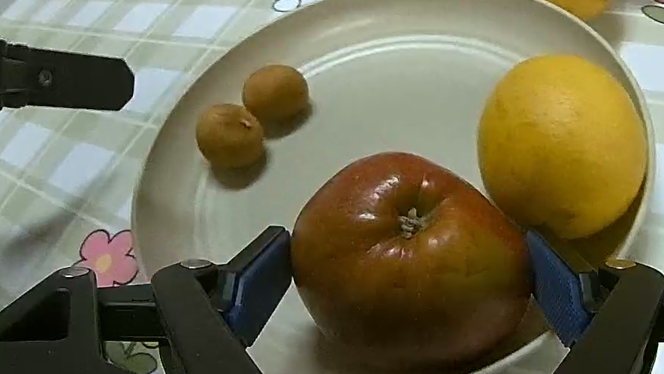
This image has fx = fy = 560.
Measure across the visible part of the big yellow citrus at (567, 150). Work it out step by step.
Actual span ≈ 6.1 cm
Edge pixels: (486, 100), (642, 196)
Span in pixels = √((642 - 486)² + (196 - 100)²) = 183 px
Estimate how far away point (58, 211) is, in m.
0.273
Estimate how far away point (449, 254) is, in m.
0.121
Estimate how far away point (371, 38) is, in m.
0.307
